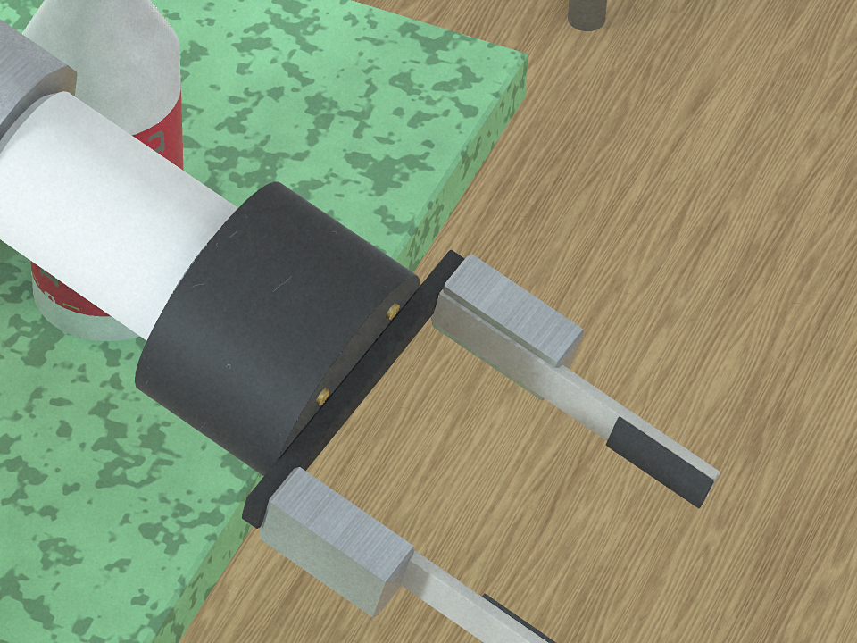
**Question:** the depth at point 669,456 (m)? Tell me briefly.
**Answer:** Estimated at 1.03 m.

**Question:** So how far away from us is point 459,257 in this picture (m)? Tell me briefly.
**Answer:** It's 1.05 m away.

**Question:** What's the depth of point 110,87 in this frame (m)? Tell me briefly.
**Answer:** 1.49 m from the camera.

